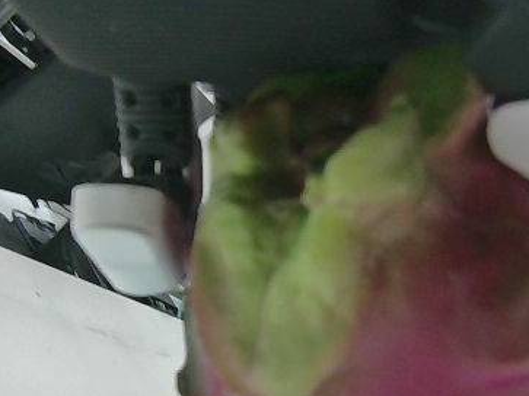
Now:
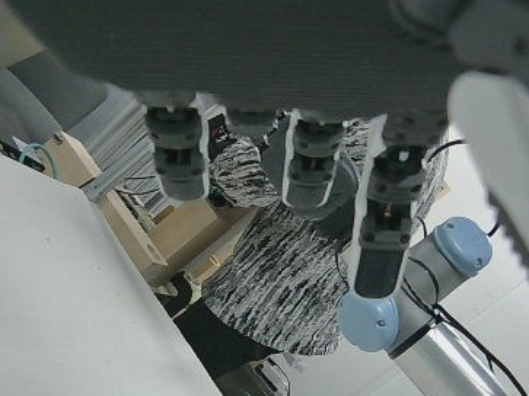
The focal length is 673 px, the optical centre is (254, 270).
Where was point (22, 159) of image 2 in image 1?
[179, 316]
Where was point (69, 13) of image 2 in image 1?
on the gripper
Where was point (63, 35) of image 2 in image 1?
on the gripper
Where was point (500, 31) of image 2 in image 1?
on the gripper
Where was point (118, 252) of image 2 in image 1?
out of view
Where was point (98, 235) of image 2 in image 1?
hidden
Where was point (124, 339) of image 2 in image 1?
out of view
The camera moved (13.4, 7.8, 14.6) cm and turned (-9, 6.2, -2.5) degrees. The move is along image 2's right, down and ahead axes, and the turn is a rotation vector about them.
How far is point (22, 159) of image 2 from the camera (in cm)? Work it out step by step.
In image 1: (179, 316)
Lens distortion: small
Corrected for the turn = (179, 316) rotated by (9, -6.2, 2.5) degrees = (104, 205)
Disparity in x = 104 − 22 = 82 px
Pixels from centre = 104 − 254 = -150 px
Depth = (focal length × move right − pixels from centre × move ahead) / disparity = (673 × 13.4 − (-150) × 14.6) / 82 = (9018.2 − (-2190)) / 82 = 11208.2 / 82 = 136.7 cm
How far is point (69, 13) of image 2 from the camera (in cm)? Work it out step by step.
In image 1: it moves with the camera, so can't triangulate
Estimated depth ≈ 8.7 cm
